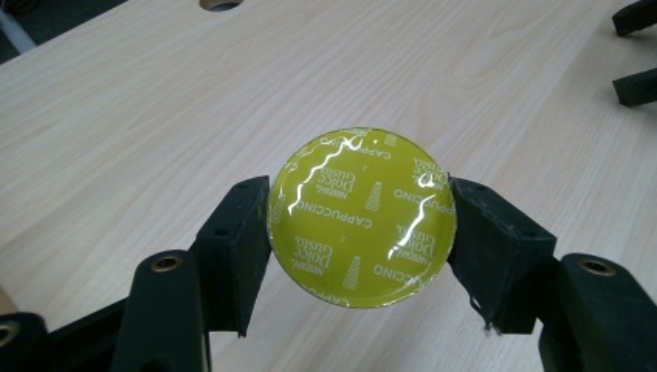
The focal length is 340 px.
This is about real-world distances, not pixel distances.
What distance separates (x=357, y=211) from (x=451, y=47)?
10.94 inches

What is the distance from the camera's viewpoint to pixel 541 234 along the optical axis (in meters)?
0.067

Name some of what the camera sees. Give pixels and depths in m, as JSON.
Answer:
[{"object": "yellow-green coffee capsule", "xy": [364, 214], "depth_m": 0.085}]

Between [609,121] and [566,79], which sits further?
[566,79]

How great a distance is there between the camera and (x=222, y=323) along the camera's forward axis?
0.072 meters

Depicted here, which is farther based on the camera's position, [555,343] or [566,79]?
[566,79]

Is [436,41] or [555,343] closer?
[555,343]

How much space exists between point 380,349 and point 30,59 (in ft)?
1.308

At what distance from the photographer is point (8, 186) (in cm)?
23.8

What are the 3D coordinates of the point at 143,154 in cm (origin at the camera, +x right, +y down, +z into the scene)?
(-13.8, -2.4, 24.9)

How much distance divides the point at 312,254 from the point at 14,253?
23.2 cm

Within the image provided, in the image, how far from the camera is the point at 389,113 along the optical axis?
263mm

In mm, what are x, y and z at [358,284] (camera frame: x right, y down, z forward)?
(7, 24, 82)

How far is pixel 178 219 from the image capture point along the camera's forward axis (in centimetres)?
21.9

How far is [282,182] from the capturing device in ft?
0.290

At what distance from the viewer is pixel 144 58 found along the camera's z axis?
1.024 ft

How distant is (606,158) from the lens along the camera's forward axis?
23.4cm

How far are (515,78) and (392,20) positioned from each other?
12.7 cm
